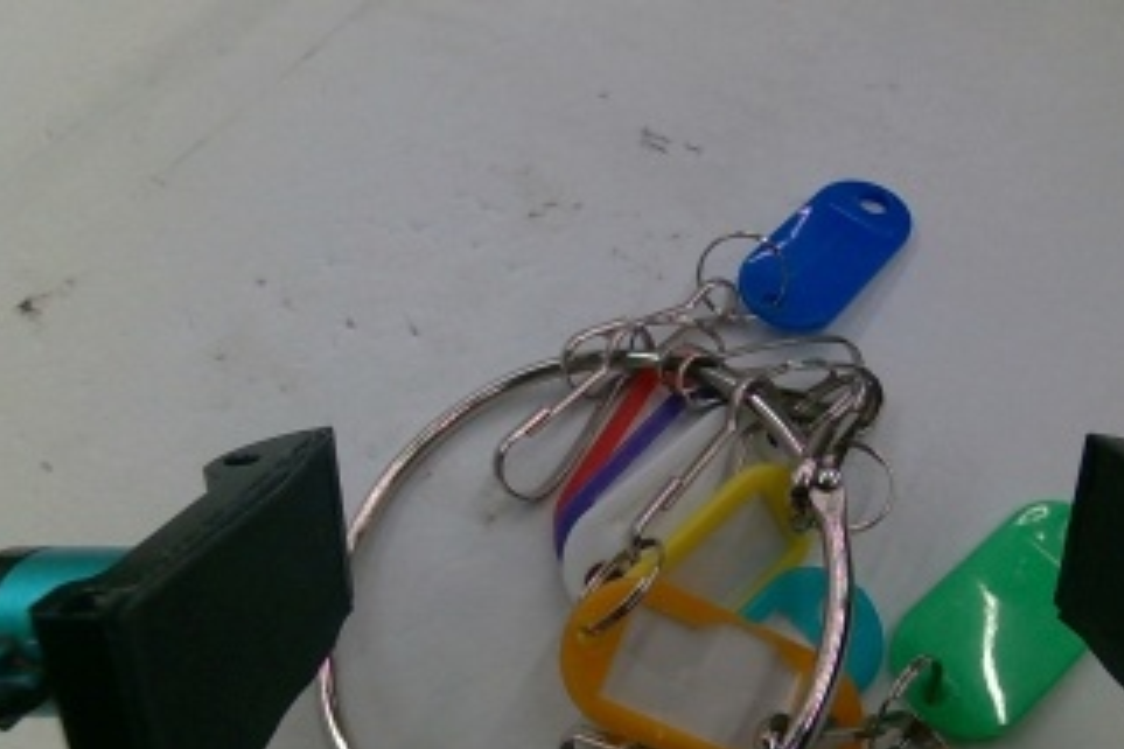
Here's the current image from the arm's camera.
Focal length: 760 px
From the camera's view, the space between the blue tag seen at <803, 274> and the green tag seen at <985, 624> lies on which side of the blue tag seen at <803, 274>, left or right?
A) left
B) right
B
Which is nearer to bumping into the top border of the picture: the blue tag seen at <803, 274> or the green tag seen at <985, 624>?
A) the blue tag
B) the green tag
A
Suppose the camera were aimed squarely at the blue tag seen at <803, 274>. Which way, left or right, should it pan to center the green tag seen at <985, 624>?
A) right
B) left
A
Sorting by position in the frame with the highest in the image listed first, which of the blue tag seen at <803, 274> or the green tag seen at <985, 624> comes first?
A) the blue tag
B) the green tag
A
